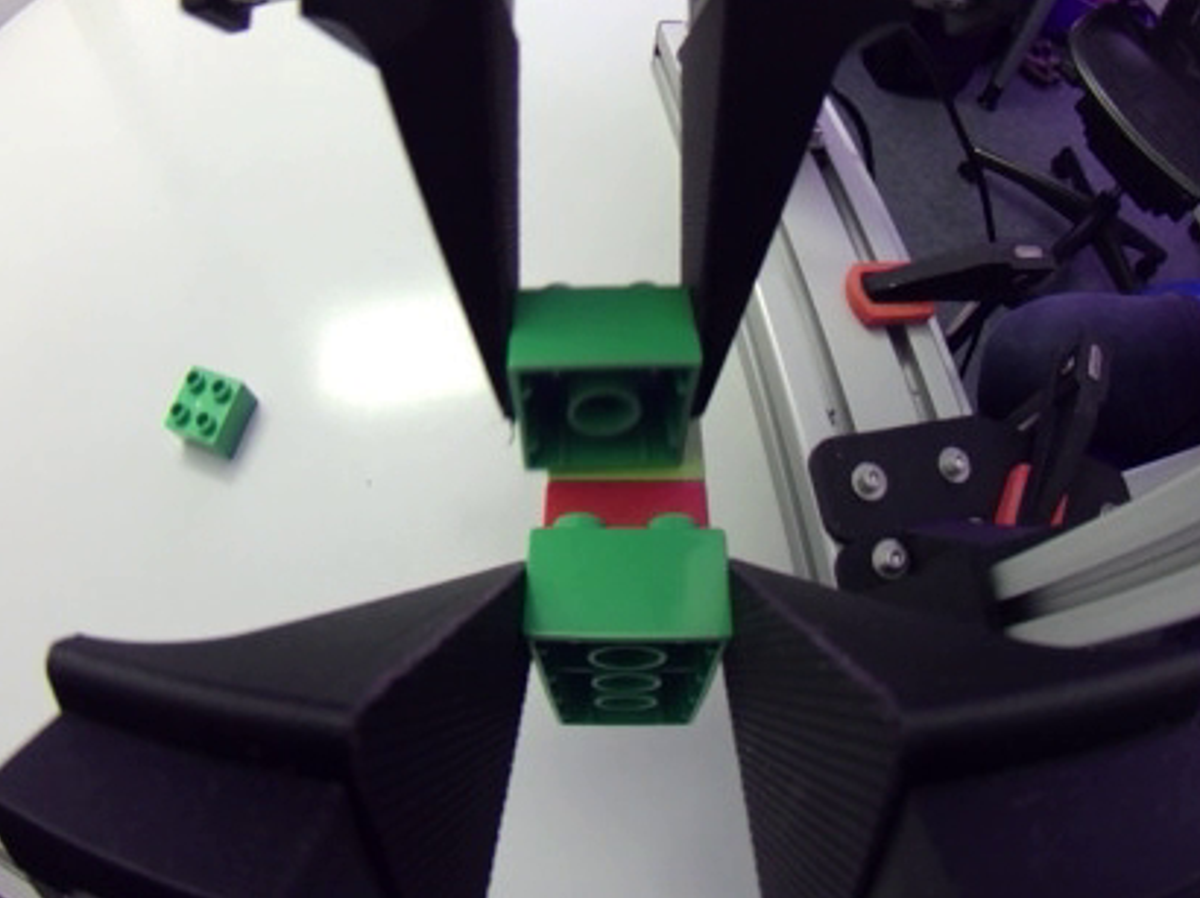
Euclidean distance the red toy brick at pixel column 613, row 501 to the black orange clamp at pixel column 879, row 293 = 18 cm
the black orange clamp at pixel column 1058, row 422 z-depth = 22 cm
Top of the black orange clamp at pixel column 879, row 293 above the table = 7 cm
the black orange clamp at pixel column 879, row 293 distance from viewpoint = 26 cm
